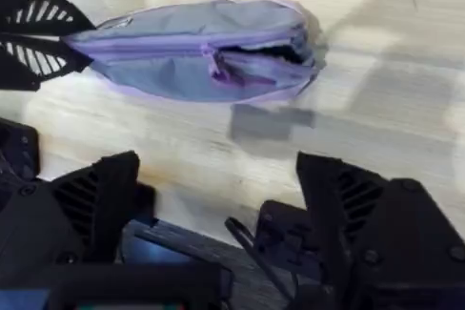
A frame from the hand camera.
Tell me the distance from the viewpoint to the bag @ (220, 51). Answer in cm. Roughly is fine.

~23 cm

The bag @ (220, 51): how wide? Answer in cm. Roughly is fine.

~7 cm

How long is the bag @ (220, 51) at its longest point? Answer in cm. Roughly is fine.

~18 cm

